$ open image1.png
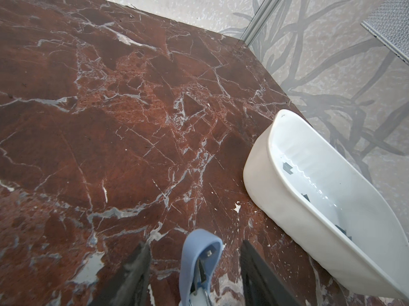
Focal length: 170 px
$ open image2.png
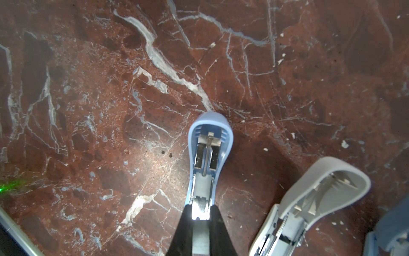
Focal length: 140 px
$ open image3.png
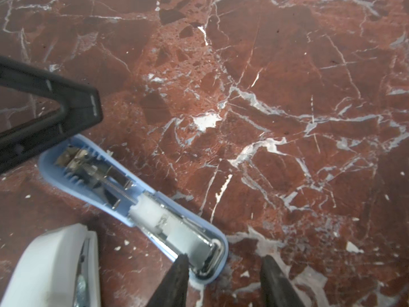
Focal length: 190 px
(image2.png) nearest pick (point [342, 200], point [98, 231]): point [342, 200]
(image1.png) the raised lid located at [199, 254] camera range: 0.107 m
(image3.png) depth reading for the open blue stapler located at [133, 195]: 0.118 m
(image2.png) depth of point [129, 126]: 0.139 m
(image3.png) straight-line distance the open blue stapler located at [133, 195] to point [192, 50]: 0.132 m
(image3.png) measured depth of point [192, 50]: 0.180 m
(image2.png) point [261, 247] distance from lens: 0.125 m
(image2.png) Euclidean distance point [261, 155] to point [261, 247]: 0.075 m
